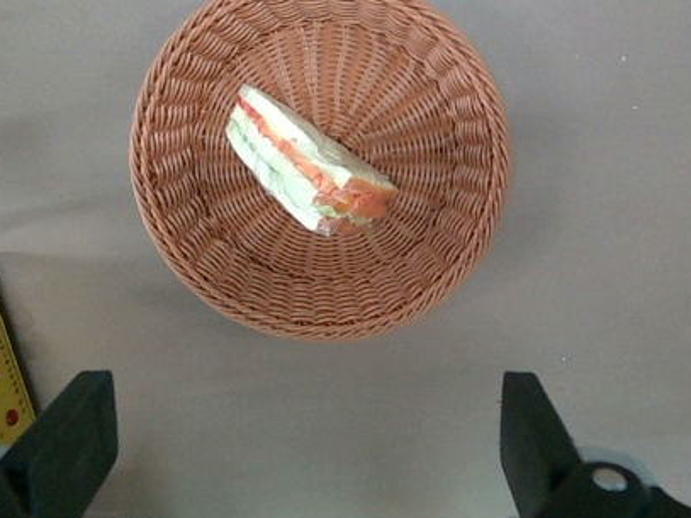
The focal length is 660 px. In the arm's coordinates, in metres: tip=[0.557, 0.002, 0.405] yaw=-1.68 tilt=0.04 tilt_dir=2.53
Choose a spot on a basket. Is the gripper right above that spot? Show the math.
Basket: at (342, 45)
Where the gripper would land: (354, 140)
Error right in the image ~ -0.009 m
Error up in the image ~ 0.077 m
Image right, in the arm's axes = (cos(yaw), sin(yaw)) = (cos(-1.68), sin(-1.68)) = (-0.109, -0.994)
Image up, in the arm's axes = (-sin(yaw), cos(yaw)) = (0.994, -0.109)
Move = error right * image right + error up * image up = -0.009 * (-0.109, -0.994) + 0.077 * (0.994, -0.109) = (0.078, 0.001) m
New position = tip + move = (0.557, 0.002) + (0.078, 0.001) = (0.635, 0.003) m
Length of the move = sqrt(0.078**2 + 0.001**2) = 0.078 m
Lined up (within 0.02 m)? 0.078 >= 0.02, so no
